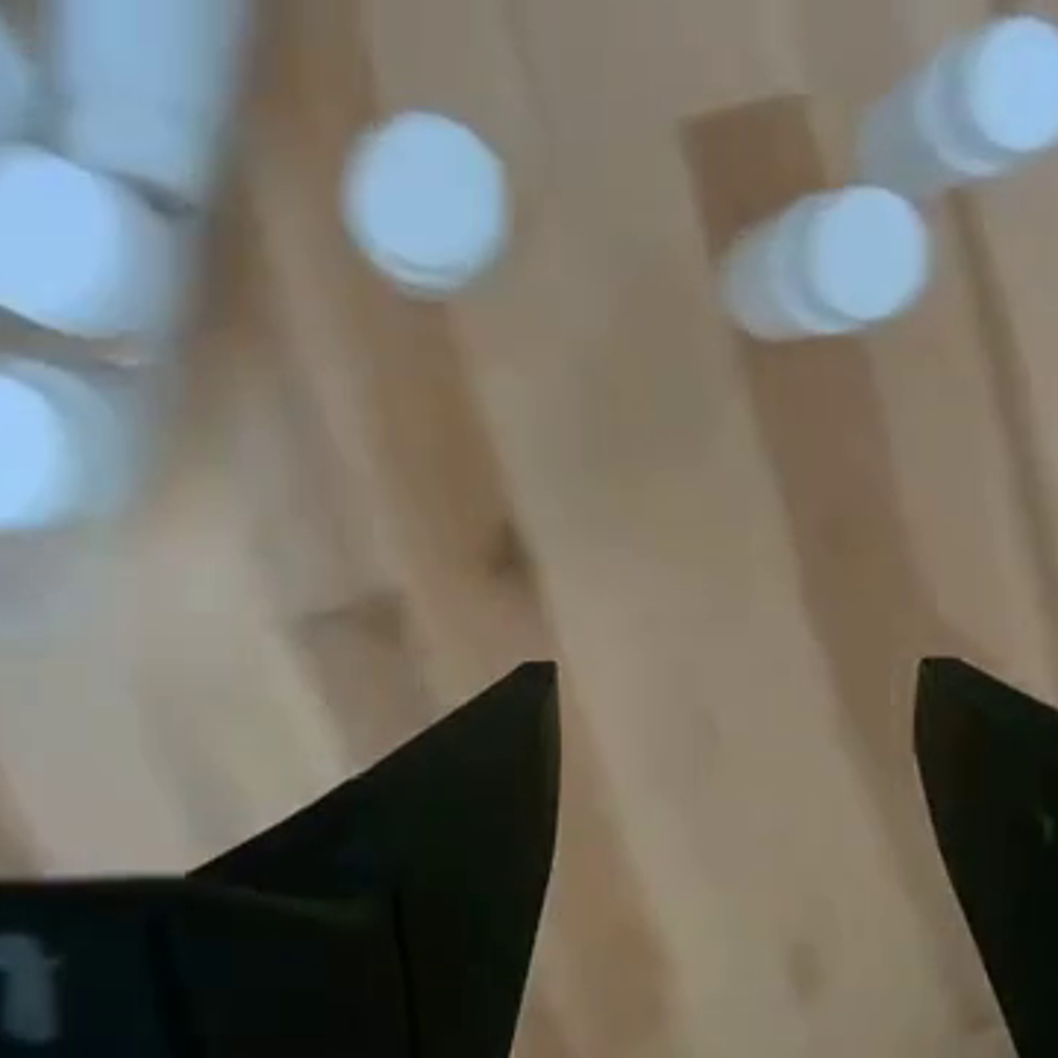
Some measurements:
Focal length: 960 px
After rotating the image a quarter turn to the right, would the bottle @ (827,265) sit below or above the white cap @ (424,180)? below
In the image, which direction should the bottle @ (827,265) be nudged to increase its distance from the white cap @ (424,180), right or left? right
